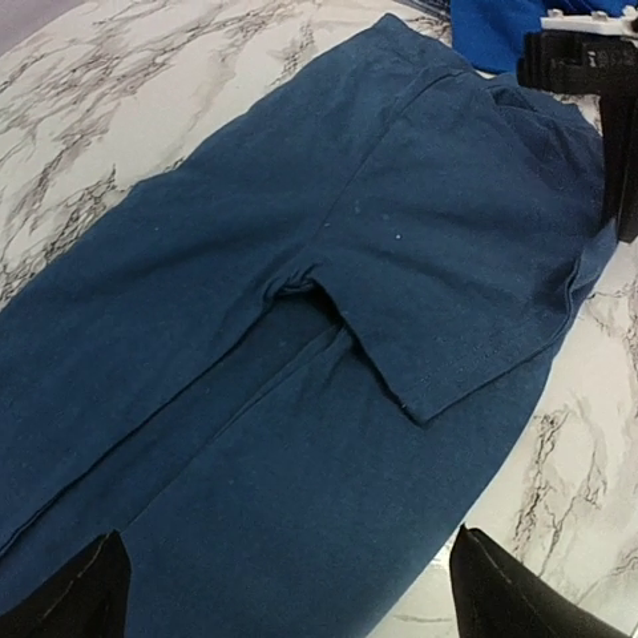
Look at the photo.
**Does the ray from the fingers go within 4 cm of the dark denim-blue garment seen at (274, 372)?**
Yep.

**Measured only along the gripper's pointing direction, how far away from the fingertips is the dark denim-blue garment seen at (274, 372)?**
Around 12.3 cm to go.

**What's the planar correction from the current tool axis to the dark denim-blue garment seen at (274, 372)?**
Move the gripper 0.6 cm left and 2.2 cm down.

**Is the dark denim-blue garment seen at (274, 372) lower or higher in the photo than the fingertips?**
In the photo, the dark denim-blue garment seen at (274, 372) appears higher than the fingertips.

